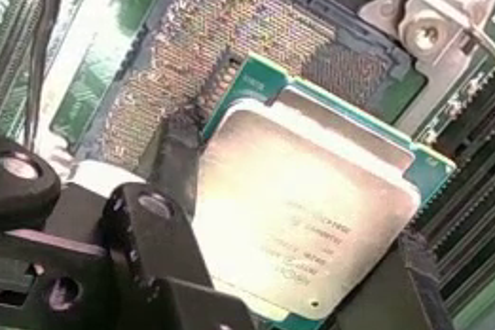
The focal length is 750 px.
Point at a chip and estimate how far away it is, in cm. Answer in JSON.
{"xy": [308, 203], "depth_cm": 14.2}
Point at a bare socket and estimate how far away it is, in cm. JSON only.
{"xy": [196, 35], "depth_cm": 15.1}
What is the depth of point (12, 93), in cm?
15.9
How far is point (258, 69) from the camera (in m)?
0.136
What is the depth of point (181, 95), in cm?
15.9
